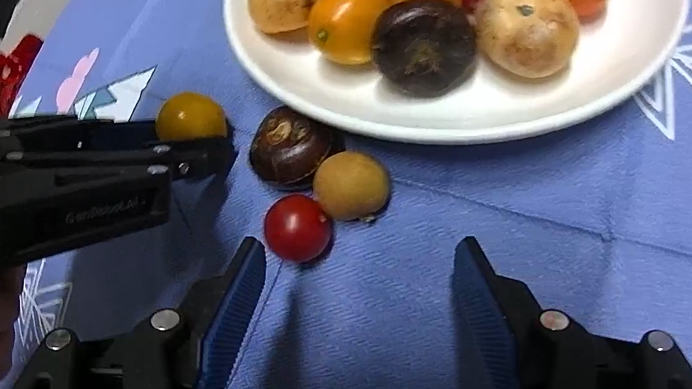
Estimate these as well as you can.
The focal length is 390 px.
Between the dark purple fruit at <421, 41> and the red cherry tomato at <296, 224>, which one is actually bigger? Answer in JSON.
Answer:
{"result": "dark purple fruit"}
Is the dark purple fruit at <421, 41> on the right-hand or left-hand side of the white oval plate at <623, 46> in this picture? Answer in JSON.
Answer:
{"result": "left"}
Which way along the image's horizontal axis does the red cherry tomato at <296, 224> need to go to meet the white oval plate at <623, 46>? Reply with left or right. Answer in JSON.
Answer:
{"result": "right"}
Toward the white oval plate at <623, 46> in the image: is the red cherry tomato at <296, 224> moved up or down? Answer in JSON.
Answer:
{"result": "up"}
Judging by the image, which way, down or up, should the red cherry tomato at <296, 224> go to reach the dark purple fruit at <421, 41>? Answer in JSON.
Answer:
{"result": "up"}
